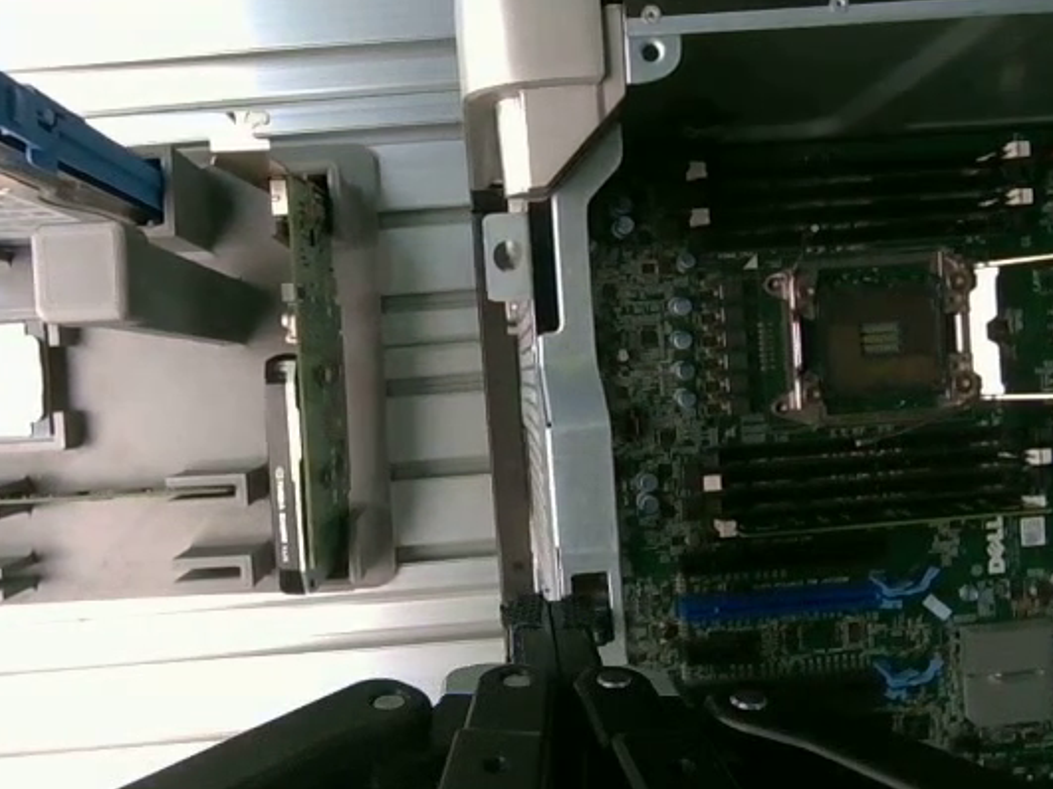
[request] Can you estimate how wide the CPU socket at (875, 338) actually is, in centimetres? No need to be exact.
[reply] 8 cm
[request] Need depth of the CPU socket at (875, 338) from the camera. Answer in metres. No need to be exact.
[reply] 0.35 m
